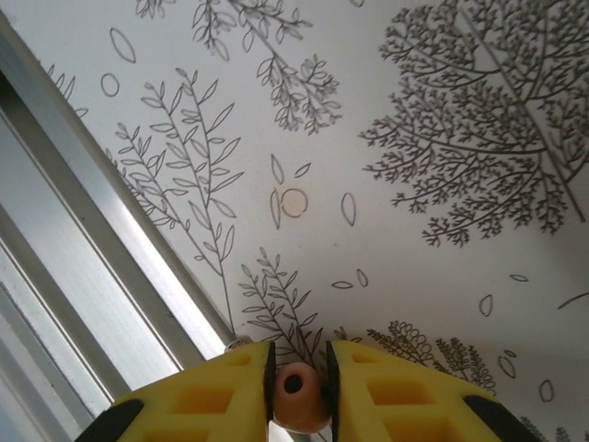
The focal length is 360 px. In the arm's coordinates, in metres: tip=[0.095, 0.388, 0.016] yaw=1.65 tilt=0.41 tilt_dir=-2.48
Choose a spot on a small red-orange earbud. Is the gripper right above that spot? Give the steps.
Small red-orange earbud: at (298, 401)
Going straight down, the gripper lands at: (301, 357)
Offset right in the image ≈ 0.002 m
Offset up in the image ≈ -0.006 m
Image right, in the arm's axes = (cos(yaw), sin(yaw)) = (cos(1.65), sin(1.65)) = (-0.079, 0.997)
Image up, in the arm's axes = (-sin(yaw), cos(yaw)) = (-0.997, -0.079)
Move = offset right * image right + offset up * image up = 0.002 * (-0.079, 0.997) + (-0.006) * (-0.997, -0.079) = (0.006, 0.002) m
Target = tip + move = (0.095, 0.388) + (0.006, 0.002) = (0.101, 0.390) m
Length of the move = sqrt(0.006^2 + 0.002^2) = 0.006 m
Lined up (within 0.02 m)? 0.006 < 0.02, so yes
